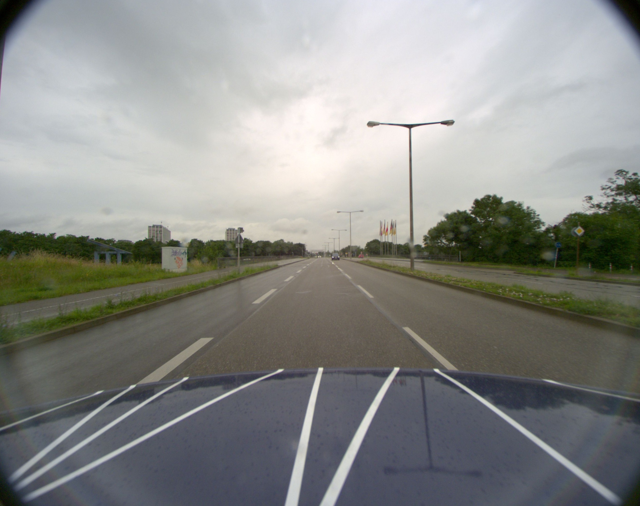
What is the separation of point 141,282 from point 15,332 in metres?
8.78

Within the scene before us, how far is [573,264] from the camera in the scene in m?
23.5

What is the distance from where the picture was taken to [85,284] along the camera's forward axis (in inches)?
436

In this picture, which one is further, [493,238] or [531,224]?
[493,238]

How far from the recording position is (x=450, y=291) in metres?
8.91

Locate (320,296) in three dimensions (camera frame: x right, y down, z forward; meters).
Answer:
(-0.01, 1.59, 8.83)

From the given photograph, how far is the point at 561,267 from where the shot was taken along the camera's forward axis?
24508 mm

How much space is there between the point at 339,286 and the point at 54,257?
1918 cm

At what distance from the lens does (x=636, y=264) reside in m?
22.0

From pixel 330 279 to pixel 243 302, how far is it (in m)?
6.72

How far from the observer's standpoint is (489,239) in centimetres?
2911

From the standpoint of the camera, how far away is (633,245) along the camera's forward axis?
22418 millimetres

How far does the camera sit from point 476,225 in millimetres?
31169

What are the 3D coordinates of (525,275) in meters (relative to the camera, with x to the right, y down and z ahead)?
(14.24, 1.42, 15.64)

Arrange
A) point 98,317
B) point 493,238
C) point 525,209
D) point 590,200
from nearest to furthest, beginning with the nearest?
1. point 98,317
2. point 525,209
3. point 493,238
4. point 590,200

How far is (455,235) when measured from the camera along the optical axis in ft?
113

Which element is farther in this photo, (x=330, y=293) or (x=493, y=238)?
(x=493, y=238)

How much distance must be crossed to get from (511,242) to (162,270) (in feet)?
123

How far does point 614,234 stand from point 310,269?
28.4 metres

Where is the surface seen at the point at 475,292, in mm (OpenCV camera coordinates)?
(5261, 1265, 7661)

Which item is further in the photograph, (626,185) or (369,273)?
(626,185)

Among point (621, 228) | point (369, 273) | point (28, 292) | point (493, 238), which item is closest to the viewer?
point (28, 292)

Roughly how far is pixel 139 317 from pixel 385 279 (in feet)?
37.6
